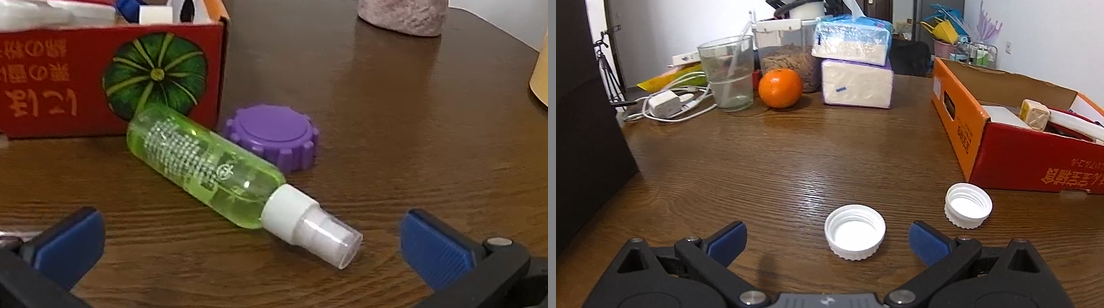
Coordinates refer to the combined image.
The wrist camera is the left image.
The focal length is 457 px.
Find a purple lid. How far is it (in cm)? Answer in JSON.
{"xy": [271, 136], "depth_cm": 25.1}
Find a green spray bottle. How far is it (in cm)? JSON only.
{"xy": [209, 167], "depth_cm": 20.5}
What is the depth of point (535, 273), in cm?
7.5
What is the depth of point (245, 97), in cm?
32.7
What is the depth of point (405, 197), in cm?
24.0
